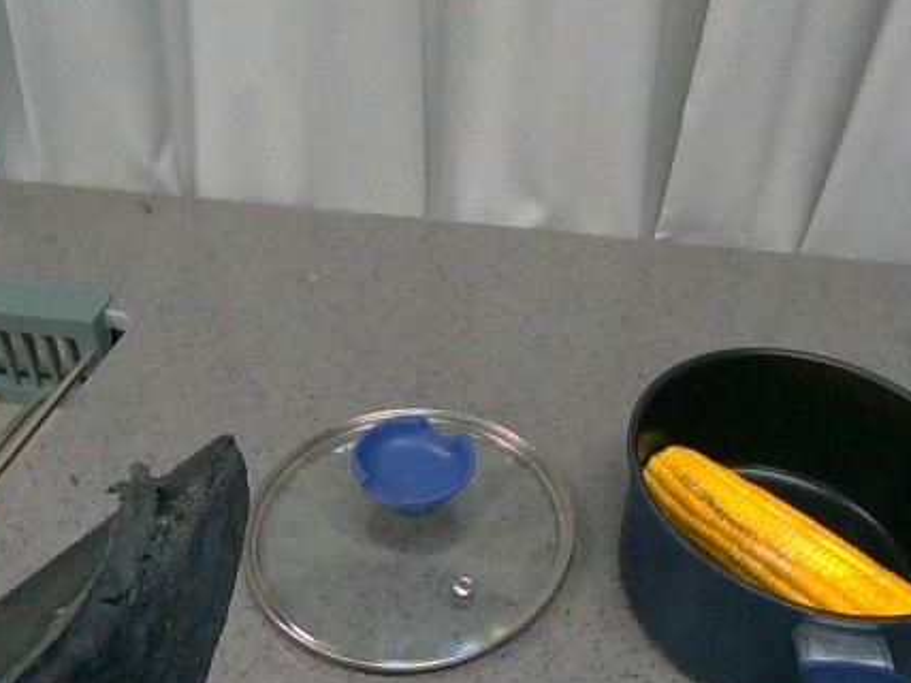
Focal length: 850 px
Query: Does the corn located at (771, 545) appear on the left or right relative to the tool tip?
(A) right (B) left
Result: A
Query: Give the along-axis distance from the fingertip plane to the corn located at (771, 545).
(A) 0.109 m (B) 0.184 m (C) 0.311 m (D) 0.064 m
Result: B
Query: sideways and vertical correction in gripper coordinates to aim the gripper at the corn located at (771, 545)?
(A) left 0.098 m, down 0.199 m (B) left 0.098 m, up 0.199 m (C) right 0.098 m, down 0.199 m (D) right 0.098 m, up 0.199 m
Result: C
